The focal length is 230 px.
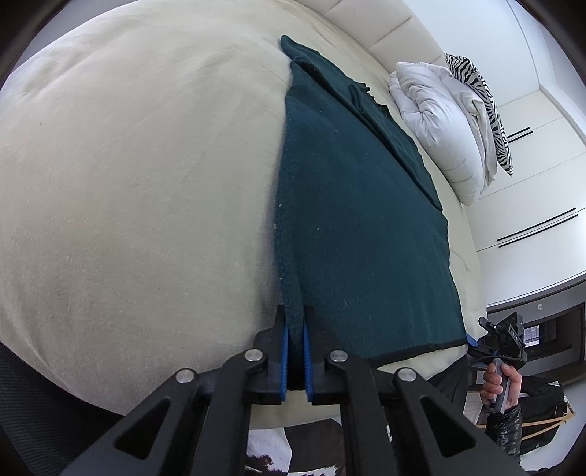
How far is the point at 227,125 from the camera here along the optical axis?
0.125 metres

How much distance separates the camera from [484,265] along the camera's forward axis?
141.0 cm

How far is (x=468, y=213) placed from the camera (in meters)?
1.554

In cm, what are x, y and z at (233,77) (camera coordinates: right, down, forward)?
(-5.0, -14.9, 14.2)

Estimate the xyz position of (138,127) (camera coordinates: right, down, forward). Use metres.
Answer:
(-0.083, -0.068, 0.085)

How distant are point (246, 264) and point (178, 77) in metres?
0.144

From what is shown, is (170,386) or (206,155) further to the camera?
(206,155)

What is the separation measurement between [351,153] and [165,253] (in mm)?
211

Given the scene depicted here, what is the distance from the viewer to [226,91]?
0.432 feet

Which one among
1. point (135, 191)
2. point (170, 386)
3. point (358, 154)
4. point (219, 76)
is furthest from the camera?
point (358, 154)

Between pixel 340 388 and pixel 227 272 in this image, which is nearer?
pixel 340 388

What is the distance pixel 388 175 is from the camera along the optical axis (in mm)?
286

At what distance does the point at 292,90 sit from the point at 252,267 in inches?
7.52

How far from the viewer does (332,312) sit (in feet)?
0.456

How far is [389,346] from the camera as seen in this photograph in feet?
0.563

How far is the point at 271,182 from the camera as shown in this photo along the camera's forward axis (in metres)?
0.136

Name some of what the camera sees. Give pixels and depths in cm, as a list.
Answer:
- dark teal knitted garment (351, 220): 18.0 cm
- cream bed (128, 183): 7.9 cm

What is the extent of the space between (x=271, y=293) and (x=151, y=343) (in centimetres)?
6.5
